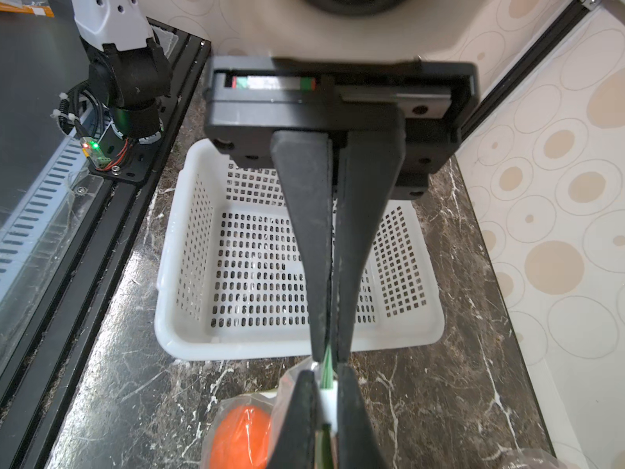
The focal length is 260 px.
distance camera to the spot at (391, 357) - 41.8 centimetres
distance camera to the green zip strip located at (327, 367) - 9.4 centimetres
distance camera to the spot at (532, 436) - 43.3 centimetres
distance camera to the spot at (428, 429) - 38.4 centimetres
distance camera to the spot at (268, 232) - 44.3 centimetres
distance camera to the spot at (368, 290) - 45.7 centimetres
